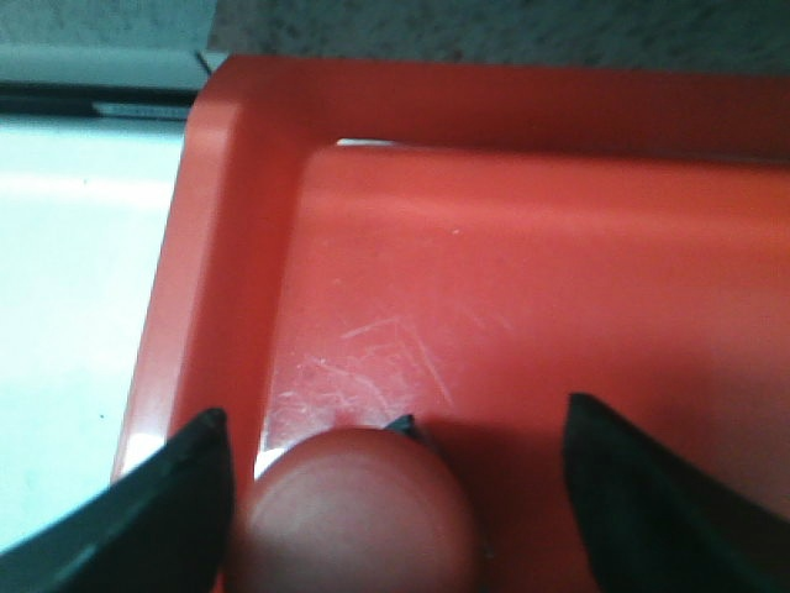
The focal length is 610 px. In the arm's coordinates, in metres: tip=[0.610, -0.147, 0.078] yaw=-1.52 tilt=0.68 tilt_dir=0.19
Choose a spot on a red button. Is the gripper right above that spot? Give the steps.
Red button: pixel (364, 512)
Spot straight below the gripper: (406, 449)
Offset right in the picture ≈ -0.004 m
Offset up in the picture ≈ -0.010 m
Picture right, in the arm's axes = (cos(yaw), sin(yaw)) = (cos(-1.52), sin(-1.52)) = (0.051, -0.999)
Picture up, in the arm's axes = (-sin(yaw), cos(yaw)) = (0.999, 0.051)
Move = offset right · picture right + offset up · picture up = -0.004 · (0.051, -0.999) + (-0.010) · (0.999, 0.051) = (-0.010, 0.003) m
Goal = tip + move = (0.610, -0.147) + (-0.010, 0.003) = (0.600, -0.144) m
Distance to move = √((-0.010)² + 0.003²) = 0.010 m
Lined up (within 0.02 m)? 0.010 < 0.02, so yes
